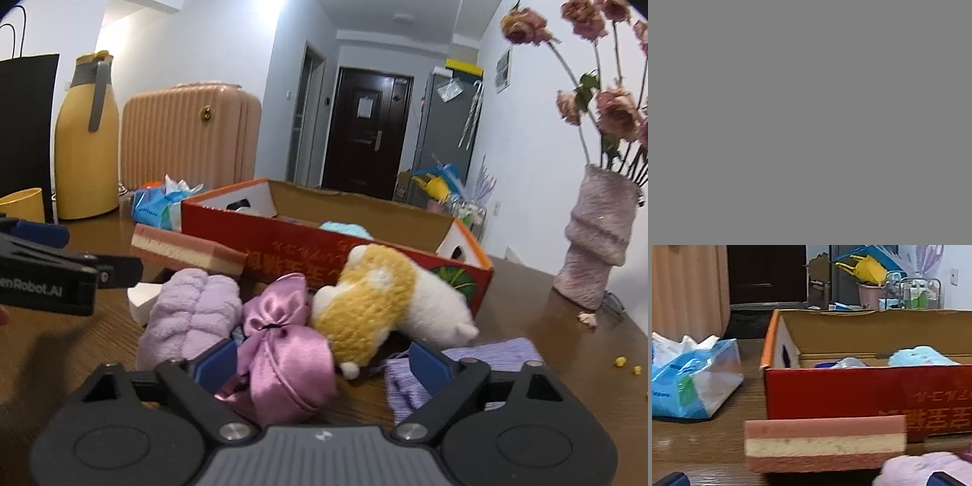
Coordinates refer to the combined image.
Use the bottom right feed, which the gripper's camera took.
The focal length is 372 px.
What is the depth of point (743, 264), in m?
4.531
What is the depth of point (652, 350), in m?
0.409
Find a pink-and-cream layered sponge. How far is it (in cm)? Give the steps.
Location: (826, 445)
Endpoints: (743, 447), (907, 442)
Size in the image = √((907 - 743)² + (447 - 442)²) = 164 px
Real size ≈ 10.0 cm
Distance from the camera = focal length · real size / size in the image = 372 · 10.0 / 164 = 22.7 cm
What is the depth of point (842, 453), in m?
0.219
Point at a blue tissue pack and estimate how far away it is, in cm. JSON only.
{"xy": [672, 380], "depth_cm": 34.8}
